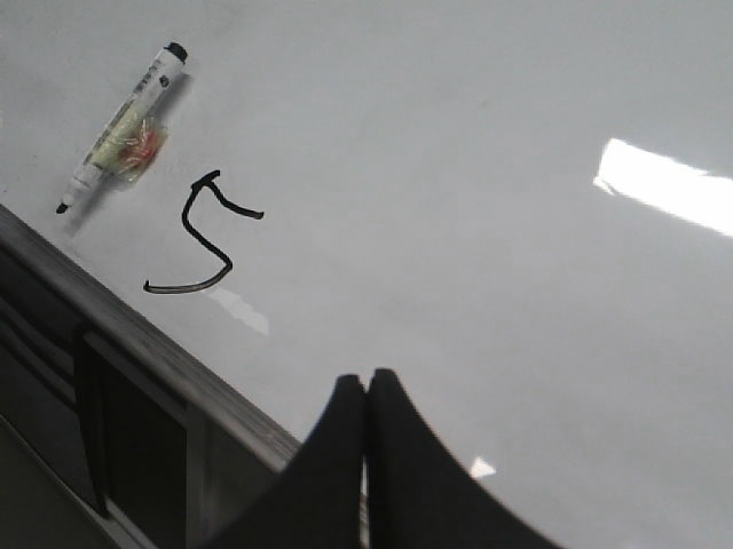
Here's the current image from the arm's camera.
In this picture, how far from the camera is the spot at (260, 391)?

11.9 in

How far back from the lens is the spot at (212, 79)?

14.9 in

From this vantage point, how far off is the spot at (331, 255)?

12.3 in

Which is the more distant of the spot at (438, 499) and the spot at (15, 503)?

the spot at (15, 503)

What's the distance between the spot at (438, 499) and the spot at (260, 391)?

9.7 in

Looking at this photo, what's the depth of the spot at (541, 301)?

10.7 in

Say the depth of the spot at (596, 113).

11.4 in

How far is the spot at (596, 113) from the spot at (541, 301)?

4.0 in

